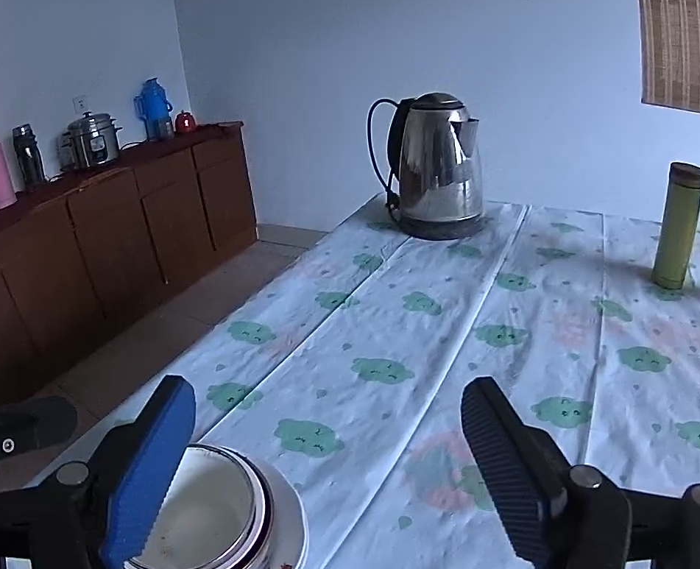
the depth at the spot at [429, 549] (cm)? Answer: 30.6 cm.
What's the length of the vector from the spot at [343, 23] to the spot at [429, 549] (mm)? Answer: 2231 mm.
